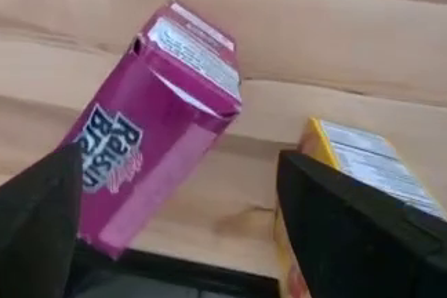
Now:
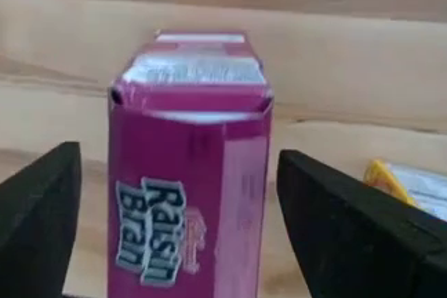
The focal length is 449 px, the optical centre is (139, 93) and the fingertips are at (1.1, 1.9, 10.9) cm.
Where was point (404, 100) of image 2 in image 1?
[339, 64]
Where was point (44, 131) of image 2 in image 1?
[27, 79]
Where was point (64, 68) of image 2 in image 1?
[44, 23]
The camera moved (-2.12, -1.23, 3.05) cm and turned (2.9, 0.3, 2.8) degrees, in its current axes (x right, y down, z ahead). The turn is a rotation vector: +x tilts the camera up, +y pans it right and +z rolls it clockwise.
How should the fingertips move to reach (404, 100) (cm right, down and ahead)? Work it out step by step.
Match in image 1: (339, 64)
Lens distortion: small
Corrected for the turn = (339, 64) rotated by (-2.9, -0.3, -2.8) degrees = (335, 77)
Shift in x = 335 - 404 = -69 px
Pixels from centre = 335 - 139 = 196 px
Depth = (focal length * move right - pixels from centre * move ahead) / shift = (449 * (-2.12) - 196 * 3.05) / (-69) = (-951.88 - 597.8) / (-69) = -1549.68 / (-69) = 22.5 cm
Right of the camera = (x - centre x) * depth / focal length = (404 - 139) * 22.5 / 449 = 13.3 cm
Down from the camera = (y - centre y) * depth / focal length = (100 - 93) * 22.5 / 449 = 0.4 cm
From the fingertips = (right, down, depth) - fingertips = (13.3, 0.4, 22.5) - (1.1, 1.9, 10.9) = (12.2, -1.5, 11.6) cm
Between the fingers? no
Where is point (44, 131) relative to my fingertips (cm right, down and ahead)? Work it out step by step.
Match in image 1: (27, 79)
Lens distortion: small
Corrected for the turn = (27, 79) rotated by (-2.9, -0.3, -2.8) degrees = (25, 107)
Shift in y = 107 - 131 = -24 px
Pixels from centre = 107 - 93 = 14 px
Depth = (focal length * move down - pixels from centre * move ahead) / shift = (449 * (-1.23) - 14 * 3.05) / (-24) = (-552.27 - 42.7) / (-24) = -594.97 / (-24) = 24.8 cm
Right of the camera = (x - centre x) * depth / focal length = (44 - 139) * 24.8 / 449 = -5.2 cm
Down from the camera = (y - centre y) * depth / focal length = (131 - 93) * 24.8 / 449 = 2.1 cm
From the fingertips = (right, down, depth) - fingertips = (-5.2, 2.1, 24.8) - (1.1, 1.9, 10.9) = (-6.3, 0.2, 13.9) cm
Between the fingers? no
